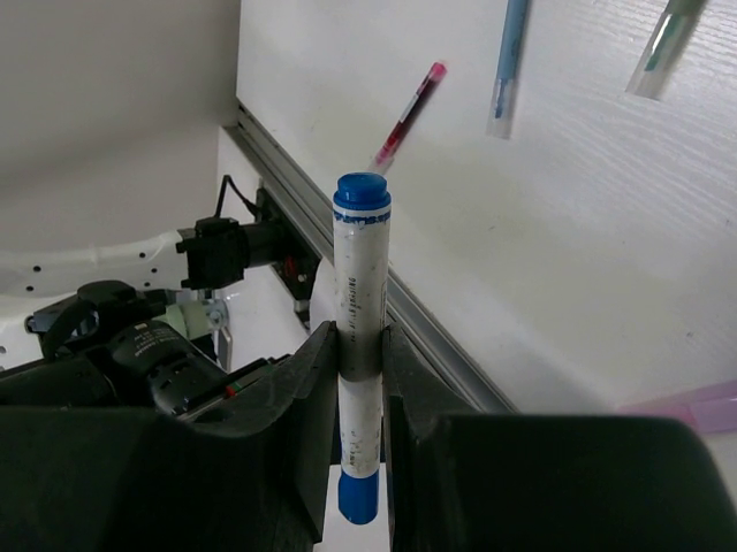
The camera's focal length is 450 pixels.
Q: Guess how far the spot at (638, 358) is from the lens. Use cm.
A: Roughly 26.6cm
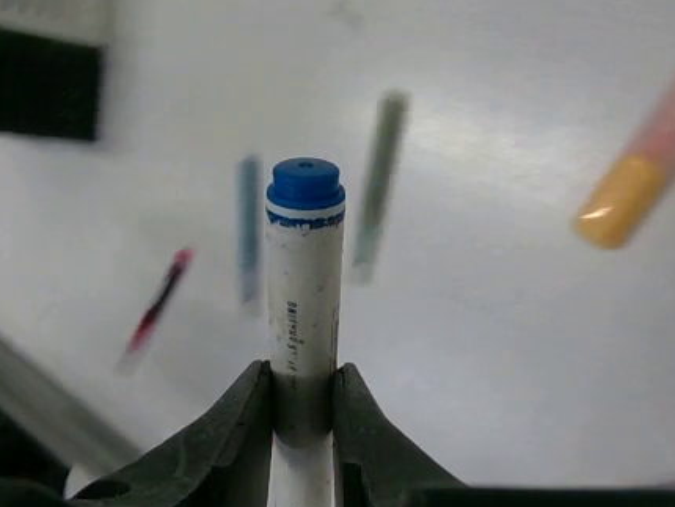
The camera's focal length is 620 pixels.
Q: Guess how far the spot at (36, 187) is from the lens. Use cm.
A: Roughly 58.3cm
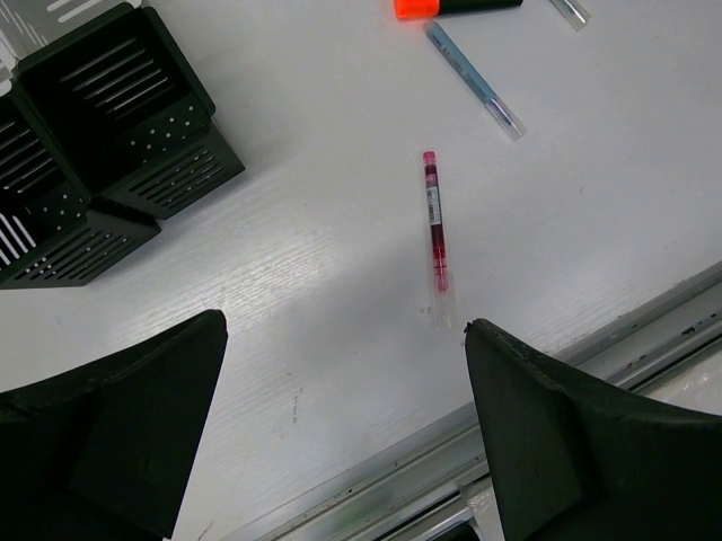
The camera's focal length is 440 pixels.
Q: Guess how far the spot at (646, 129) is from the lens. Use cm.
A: Roughly 37.3cm
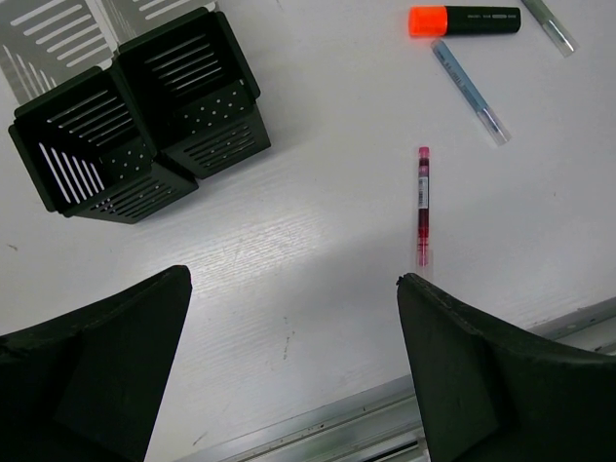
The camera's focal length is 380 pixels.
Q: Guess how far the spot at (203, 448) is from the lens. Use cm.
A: Roughly 35.1cm
